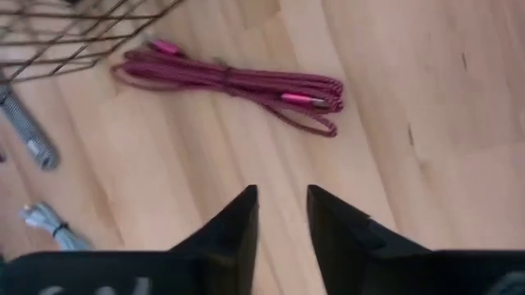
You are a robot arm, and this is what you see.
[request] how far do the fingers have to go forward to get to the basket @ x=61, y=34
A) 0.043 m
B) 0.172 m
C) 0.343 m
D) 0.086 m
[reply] B
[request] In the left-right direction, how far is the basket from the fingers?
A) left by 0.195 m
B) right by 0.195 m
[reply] A
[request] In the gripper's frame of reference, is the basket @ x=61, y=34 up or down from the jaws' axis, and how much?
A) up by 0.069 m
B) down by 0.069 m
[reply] A
